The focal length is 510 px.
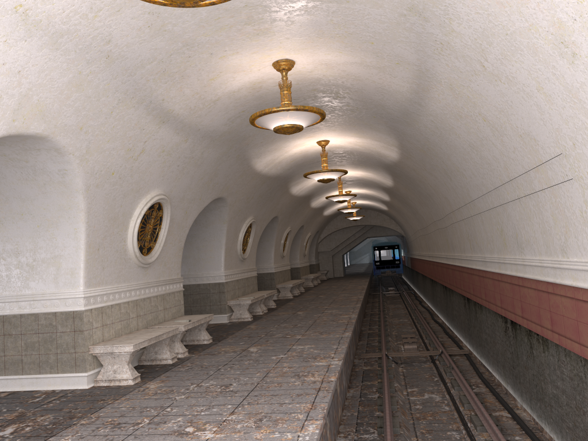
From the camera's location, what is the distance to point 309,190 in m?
17.7

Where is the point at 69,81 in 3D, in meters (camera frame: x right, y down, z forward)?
(-2.17, -1.35, 4.94)

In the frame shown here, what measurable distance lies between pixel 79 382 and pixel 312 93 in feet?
17.4

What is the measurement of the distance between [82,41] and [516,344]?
23.2ft

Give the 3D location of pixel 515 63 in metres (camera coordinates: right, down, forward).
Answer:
(1.84, -1.31, 4.24)

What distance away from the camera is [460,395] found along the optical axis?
8.15 m

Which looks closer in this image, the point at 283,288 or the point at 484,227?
the point at 484,227

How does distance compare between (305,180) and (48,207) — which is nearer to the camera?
(48,207)

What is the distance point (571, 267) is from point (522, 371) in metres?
3.24

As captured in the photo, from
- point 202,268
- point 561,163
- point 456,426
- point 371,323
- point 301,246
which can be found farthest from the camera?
point 301,246

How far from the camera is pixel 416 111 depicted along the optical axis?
24.6 feet

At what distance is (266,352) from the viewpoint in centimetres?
798

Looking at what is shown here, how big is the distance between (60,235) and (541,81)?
568cm

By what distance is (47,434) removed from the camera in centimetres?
464

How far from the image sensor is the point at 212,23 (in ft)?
17.5

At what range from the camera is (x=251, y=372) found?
6.58 metres

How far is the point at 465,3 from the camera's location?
4036mm

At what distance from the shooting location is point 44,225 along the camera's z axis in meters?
6.48

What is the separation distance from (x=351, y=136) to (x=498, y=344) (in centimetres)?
504

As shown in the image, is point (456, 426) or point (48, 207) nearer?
point (48, 207)

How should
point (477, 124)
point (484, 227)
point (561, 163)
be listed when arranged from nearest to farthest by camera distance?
1. point (561, 163)
2. point (477, 124)
3. point (484, 227)

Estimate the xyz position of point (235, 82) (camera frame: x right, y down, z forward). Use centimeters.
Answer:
(-80, -190, 700)

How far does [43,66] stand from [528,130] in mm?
4536
